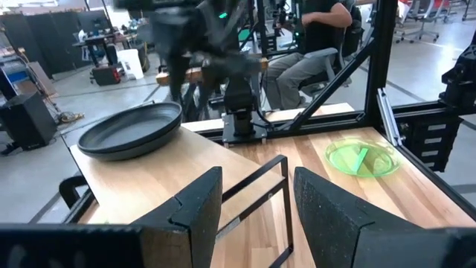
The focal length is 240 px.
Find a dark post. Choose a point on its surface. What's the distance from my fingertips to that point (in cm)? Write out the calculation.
Where the fingertips would meet: pixel (261, 178), depth ≈ 11.0 cm
Dark post: pixel (384, 23), depth ≈ 55.6 cm
Forward = object depth − fingertip depth = 55.6 − 11.0 = 44.6 cm
Right of the fingertips ≈ 32.7 cm
Down from the fingertips ≈ -28.1 cm
Distance = √(forward² + right² + down²) = √(44.6² + 32.7² + (-28.1)²) = 62.0 cm
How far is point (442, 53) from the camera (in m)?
3.697
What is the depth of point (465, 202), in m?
0.419
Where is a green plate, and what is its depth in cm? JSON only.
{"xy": [364, 158], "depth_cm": 56.2}
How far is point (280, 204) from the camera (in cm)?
47.7
